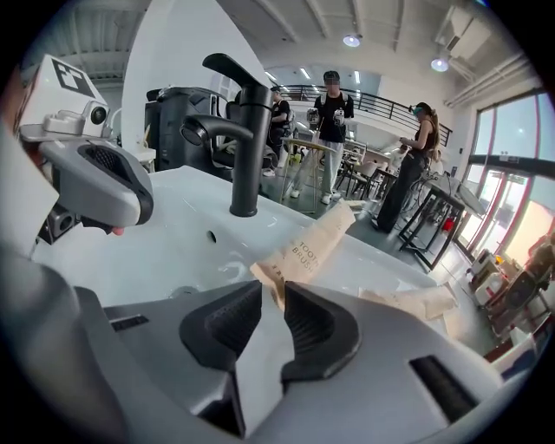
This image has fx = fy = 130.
[request] depth of point (208, 146)
Answer in centimeters.
[reply] 115.4 centimeters
[request] From where this photo was taken, how far away is point (370, 202), in centimeters?
[reply] 239.7 centimeters
[request] How far is point (388, 201) from where the picture was taken, in centimeters?
[reply] 128.5 centimeters
[request] What distance is point (196, 148) from the camera at, in centimeters?
[reply] 106.1 centimeters
